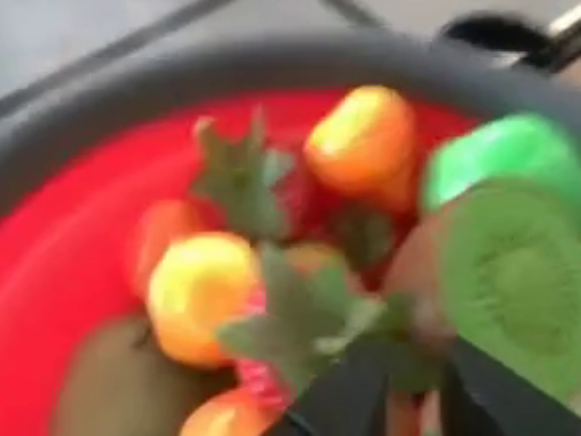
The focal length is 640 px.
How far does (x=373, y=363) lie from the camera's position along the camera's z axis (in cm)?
9.0

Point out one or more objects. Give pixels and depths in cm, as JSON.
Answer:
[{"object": "strawberry", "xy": [286, 327], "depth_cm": 12.8}, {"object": "green kiwi slice", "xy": [516, 276], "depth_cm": 12.5}]

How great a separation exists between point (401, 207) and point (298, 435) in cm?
12.2

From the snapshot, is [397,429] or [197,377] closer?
[397,429]

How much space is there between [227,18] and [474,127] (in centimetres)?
191.9

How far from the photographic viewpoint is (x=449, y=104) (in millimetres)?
180

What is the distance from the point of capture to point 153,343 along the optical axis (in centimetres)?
16.1

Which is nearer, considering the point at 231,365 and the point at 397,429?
the point at 397,429

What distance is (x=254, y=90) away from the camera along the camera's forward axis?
186mm

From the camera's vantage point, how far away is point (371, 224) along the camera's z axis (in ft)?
0.62

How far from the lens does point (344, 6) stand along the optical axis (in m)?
1.99

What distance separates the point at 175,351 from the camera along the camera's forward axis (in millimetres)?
151

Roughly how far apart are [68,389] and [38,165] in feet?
0.19

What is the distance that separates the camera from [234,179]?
17.8cm

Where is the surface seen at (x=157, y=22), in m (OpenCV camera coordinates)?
(-0.387, -0.574, 1.982)

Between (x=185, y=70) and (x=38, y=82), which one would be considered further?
(x=38, y=82)

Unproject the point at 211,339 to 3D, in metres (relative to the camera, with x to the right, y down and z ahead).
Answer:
(-0.018, 0.028, 0.146)

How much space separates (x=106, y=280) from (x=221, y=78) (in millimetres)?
64
